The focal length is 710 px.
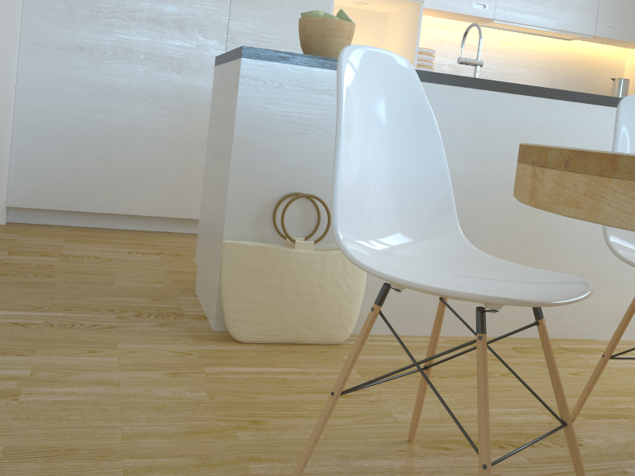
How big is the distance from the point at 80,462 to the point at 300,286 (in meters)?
0.99

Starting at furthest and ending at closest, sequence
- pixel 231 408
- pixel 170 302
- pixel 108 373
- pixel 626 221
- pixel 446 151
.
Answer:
1. pixel 170 302
2. pixel 446 151
3. pixel 108 373
4. pixel 231 408
5. pixel 626 221

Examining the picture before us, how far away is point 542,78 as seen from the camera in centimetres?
528

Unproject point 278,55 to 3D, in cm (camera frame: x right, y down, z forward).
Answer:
(-13, -60, 231)

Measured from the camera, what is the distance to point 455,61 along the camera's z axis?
5057 millimetres

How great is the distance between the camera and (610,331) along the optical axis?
2885mm

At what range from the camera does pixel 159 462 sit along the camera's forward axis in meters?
1.51

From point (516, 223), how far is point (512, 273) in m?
1.24

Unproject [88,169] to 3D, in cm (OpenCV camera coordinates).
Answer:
(-127, -38, 392)

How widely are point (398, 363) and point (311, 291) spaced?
354 mm

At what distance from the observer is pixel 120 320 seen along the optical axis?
2.42 meters

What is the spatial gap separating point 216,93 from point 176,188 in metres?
1.43

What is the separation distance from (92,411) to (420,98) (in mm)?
1050

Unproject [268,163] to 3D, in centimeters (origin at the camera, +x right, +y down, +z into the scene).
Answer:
(-16, -25, 237)

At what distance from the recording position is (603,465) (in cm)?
174

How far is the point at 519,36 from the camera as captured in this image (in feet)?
16.9

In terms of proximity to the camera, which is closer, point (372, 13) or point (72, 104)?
point (72, 104)

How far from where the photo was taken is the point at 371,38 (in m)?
4.84

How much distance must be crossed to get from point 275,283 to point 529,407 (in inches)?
32.7

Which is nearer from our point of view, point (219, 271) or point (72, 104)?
point (219, 271)

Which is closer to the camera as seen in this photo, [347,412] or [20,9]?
[347,412]

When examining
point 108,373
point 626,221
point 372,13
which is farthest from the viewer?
point 372,13

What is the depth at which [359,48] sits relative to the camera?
1458 mm
